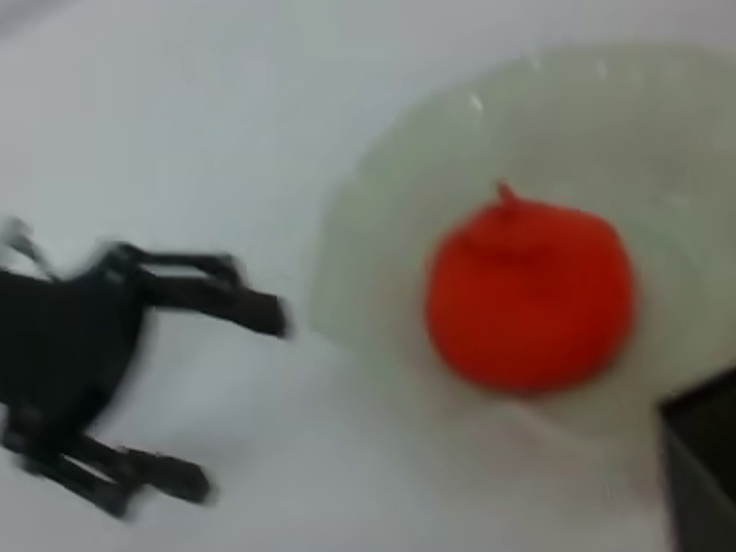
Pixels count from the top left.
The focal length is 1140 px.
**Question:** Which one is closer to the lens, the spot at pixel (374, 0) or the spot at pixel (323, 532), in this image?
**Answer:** spot at pixel (323, 532)

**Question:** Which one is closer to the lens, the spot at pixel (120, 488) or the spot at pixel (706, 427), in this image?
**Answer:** spot at pixel (706, 427)

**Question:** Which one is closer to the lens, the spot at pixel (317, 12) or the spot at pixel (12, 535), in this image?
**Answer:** spot at pixel (12, 535)

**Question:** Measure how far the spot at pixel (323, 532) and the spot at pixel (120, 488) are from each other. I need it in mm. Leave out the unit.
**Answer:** 100

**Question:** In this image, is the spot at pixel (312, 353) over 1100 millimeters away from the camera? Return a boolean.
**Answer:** False

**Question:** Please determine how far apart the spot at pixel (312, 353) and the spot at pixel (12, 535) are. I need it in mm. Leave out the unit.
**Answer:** 163

